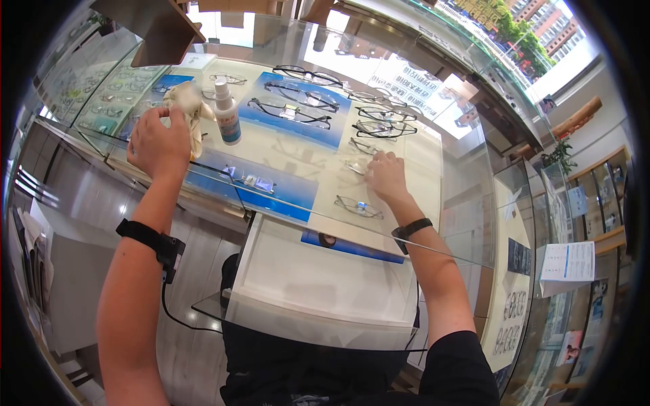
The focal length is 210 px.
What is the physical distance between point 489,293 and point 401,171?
68.2cm

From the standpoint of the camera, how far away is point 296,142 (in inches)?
21.30

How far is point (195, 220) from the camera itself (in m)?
1.024

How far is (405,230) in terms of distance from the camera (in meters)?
0.475

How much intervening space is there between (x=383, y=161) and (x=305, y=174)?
199mm

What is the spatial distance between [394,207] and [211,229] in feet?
3.243

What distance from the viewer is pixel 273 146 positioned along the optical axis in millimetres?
521

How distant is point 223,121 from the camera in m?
0.222

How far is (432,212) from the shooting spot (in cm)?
59.2

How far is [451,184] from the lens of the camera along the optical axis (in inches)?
69.78

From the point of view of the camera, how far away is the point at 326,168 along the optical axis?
1.788ft

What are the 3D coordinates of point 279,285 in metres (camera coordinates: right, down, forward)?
(-0.111, 0.195, 0.491)

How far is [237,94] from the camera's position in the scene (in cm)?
53.5

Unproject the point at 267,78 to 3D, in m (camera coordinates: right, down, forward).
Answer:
(-0.178, -0.418, 0.553)

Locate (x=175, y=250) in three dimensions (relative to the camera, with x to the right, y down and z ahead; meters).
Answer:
(-0.213, 0.061, 0.240)
